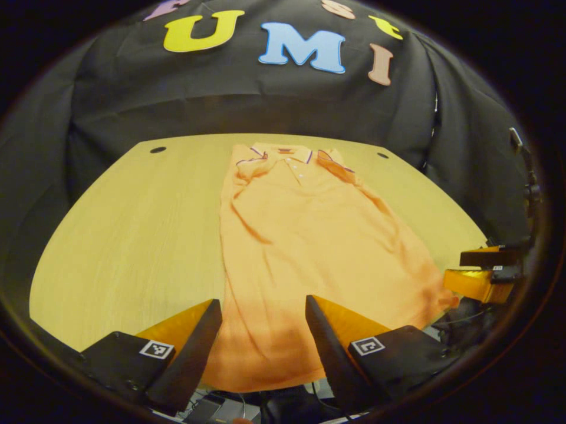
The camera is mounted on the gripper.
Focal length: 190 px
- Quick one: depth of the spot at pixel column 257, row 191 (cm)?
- 34.6 cm
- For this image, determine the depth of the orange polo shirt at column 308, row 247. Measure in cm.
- 25.7 cm
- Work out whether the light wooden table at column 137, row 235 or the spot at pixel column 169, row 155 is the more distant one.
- the spot at pixel column 169, row 155
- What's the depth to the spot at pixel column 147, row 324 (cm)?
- 12.8 cm
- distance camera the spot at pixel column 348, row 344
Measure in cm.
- 7.0 cm
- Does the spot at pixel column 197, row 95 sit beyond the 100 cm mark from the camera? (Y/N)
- N
